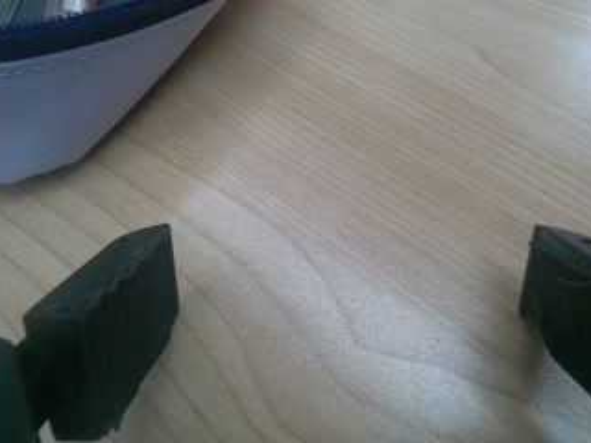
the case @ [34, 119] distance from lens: 10.6 cm.
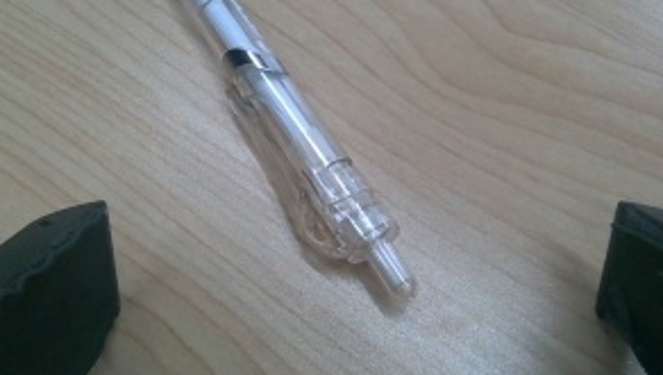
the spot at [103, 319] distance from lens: 8.1 cm.
